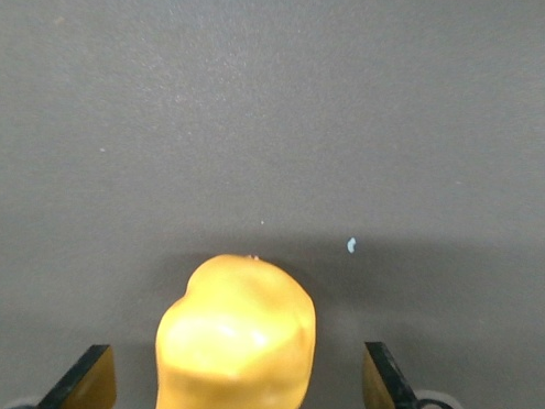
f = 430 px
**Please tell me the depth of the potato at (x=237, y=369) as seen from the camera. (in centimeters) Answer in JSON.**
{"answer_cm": 15.1}

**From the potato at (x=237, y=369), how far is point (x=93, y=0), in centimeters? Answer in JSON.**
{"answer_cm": 17.4}

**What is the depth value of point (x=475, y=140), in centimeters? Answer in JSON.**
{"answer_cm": 20.1}

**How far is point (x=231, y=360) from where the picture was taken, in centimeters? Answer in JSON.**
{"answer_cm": 15.2}

